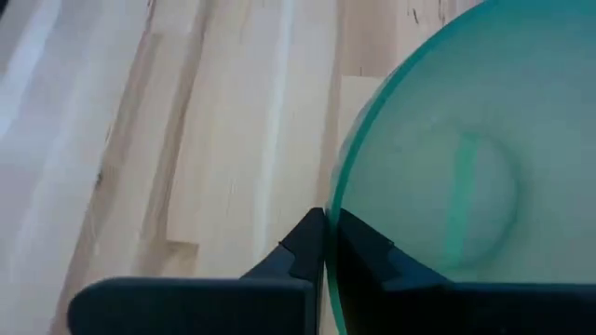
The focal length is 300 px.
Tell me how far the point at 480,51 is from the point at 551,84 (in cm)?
3.6

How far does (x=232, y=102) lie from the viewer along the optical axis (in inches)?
9.37

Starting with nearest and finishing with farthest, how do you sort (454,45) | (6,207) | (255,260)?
(454,45)
(255,260)
(6,207)

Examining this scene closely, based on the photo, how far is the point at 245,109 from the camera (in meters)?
0.235

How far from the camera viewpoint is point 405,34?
0.811 ft

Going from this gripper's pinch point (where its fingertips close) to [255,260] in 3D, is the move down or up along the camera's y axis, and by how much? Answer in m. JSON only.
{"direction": "down", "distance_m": 0.040}

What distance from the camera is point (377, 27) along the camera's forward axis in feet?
0.825

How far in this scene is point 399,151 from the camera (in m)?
0.120

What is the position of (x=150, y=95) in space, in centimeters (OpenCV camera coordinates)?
(-12.3, -6.2, 24.5)

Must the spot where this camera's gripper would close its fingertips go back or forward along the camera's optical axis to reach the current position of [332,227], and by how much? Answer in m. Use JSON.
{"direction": "back", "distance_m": 0.020}

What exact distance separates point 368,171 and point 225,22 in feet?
0.710

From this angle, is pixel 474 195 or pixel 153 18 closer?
pixel 474 195

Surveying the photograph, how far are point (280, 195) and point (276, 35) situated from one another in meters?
0.140

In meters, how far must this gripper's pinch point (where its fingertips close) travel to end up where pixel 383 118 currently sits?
0.045

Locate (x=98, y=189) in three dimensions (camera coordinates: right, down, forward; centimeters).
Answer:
(-15.1, 1.4, 22.3)

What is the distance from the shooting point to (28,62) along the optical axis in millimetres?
263

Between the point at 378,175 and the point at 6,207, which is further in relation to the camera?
the point at 6,207

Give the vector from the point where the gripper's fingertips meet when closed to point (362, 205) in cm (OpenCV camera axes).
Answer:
(1.4, -0.6, 0.8)

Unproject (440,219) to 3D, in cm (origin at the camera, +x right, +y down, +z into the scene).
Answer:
(5.9, 2.1, 12.8)

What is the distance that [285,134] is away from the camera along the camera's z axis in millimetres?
227

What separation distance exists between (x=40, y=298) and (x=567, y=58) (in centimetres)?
32.2

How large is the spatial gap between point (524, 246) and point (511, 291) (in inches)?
4.91

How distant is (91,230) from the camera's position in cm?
21.3

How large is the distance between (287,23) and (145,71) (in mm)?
127

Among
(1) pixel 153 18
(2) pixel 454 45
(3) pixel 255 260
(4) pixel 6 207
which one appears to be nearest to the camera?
(2) pixel 454 45

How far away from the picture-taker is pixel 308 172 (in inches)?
8.52

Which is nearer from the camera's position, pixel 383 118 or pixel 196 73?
pixel 383 118
